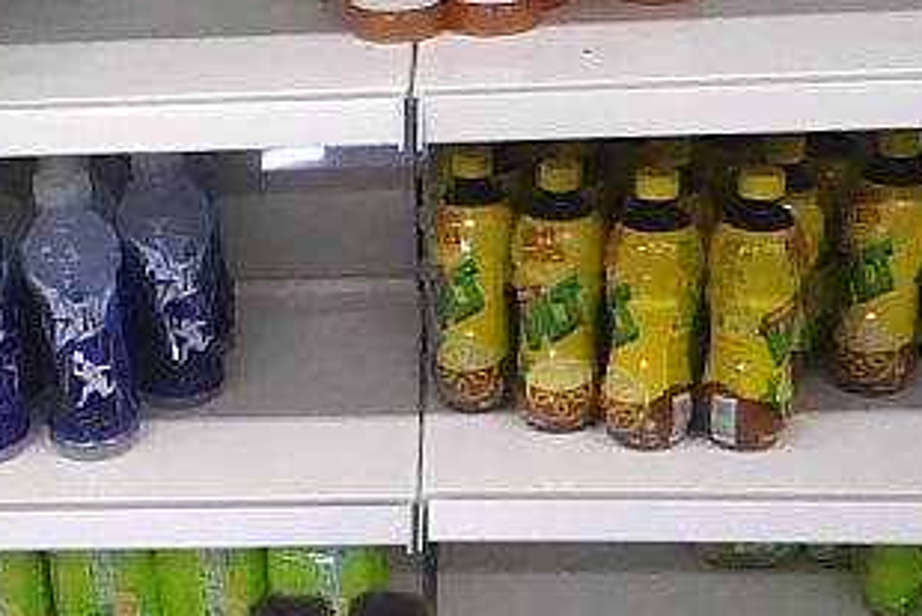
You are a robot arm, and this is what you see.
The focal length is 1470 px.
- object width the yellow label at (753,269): 5.7 cm.
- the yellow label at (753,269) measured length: 11.8 cm.
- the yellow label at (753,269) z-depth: 99.4 cm.
